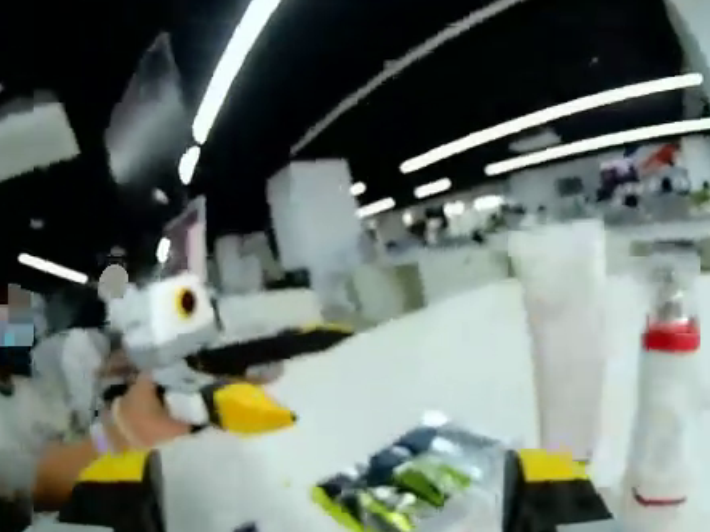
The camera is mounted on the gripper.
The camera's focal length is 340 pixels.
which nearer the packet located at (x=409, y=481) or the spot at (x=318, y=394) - The packet located at (x=409, y=481)
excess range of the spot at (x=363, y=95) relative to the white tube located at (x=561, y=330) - 3.401m
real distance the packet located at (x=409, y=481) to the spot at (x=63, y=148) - 3.477m
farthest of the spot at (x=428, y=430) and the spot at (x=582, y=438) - The spot at (x=428, y=430)
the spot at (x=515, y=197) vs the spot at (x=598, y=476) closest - The spot at (x=598, y=476)
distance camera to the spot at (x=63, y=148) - 2.086m
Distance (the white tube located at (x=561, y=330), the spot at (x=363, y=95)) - 3.945m
